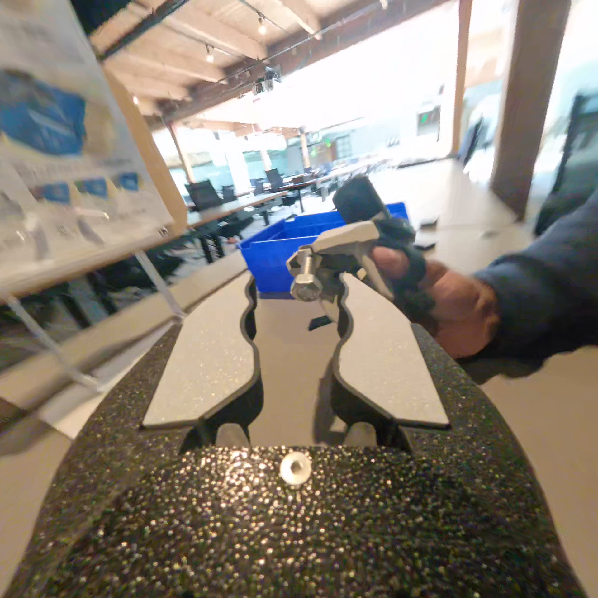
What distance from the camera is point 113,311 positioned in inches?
70.97

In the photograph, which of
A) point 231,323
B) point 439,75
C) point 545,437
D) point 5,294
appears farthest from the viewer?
point 439,75

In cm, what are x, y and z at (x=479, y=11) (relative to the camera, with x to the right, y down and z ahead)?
(295.9, -471.8, 412.0)

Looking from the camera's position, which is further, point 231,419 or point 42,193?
point 42,193

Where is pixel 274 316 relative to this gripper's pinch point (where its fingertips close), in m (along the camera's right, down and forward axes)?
(-0.038, 0.039, 0.259)

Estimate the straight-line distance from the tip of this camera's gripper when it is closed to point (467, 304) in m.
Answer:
0.15

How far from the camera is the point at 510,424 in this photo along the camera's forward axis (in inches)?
7.51

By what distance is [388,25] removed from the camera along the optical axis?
446.0 cm

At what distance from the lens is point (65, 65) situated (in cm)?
28.7

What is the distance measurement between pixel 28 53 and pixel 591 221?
1.977 ft

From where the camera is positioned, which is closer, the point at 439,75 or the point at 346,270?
the point at 346,270

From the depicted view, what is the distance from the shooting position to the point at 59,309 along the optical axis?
9.715 ft

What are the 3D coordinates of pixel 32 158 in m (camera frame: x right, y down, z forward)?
(-0.280, -0.148, 0.263)

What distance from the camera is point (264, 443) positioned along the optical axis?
0.698 feet

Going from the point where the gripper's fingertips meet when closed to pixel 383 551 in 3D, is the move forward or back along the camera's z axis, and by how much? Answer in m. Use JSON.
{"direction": "back", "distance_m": 0.103}

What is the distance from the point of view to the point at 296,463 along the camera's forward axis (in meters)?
0.05

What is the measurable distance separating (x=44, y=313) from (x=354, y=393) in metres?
4.01

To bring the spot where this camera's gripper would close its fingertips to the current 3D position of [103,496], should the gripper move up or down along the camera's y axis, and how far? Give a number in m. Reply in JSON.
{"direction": "down", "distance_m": 0.049}

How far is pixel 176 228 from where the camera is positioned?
1.296 ft

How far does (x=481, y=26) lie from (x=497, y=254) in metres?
6.45

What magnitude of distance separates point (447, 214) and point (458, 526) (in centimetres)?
86.5

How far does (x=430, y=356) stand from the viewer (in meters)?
0.08

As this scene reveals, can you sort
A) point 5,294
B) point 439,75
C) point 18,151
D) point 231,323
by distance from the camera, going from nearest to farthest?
point 231,323
point 5,294
point 18,151
point 439,75

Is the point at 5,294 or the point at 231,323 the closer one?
the point at 231,323

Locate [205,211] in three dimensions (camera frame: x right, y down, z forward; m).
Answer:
(-1.038, -0.979, 2.793)

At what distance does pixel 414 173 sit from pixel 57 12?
216.1cm

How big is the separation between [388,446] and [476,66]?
6796 millimetres
